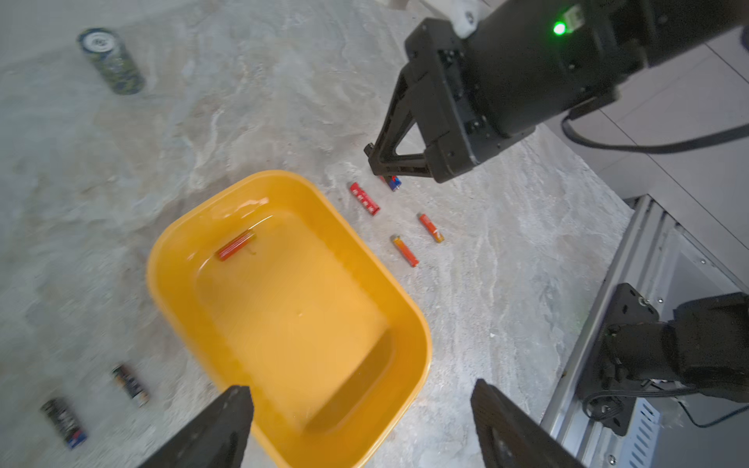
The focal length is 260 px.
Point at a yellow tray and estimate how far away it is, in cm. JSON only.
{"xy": [297, 320], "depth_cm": 27.8}
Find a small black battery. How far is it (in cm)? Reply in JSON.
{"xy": [126, 381], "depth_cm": 22.7}
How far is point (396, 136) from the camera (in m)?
0.198
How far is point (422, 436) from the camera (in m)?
0.277
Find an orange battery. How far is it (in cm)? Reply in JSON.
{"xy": [399, 242], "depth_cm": 33.2}
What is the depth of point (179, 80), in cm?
32.6
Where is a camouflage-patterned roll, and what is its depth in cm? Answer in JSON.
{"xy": [102, 46], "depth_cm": 27.3}
